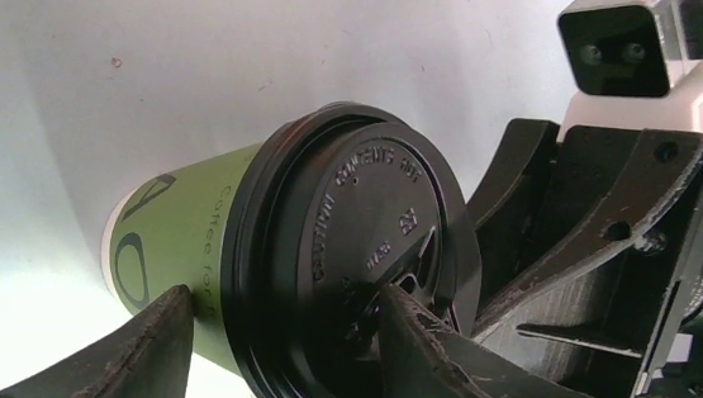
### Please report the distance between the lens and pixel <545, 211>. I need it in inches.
Close to 9.1 in.

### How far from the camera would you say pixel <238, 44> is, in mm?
256 mm from the camera.

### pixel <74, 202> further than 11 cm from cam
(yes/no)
Yes.

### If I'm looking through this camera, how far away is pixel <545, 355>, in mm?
Around 191 mm.

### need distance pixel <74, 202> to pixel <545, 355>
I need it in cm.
Straight line: 17.7 cm.

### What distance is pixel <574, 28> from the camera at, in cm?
Close to 23.0 cm.

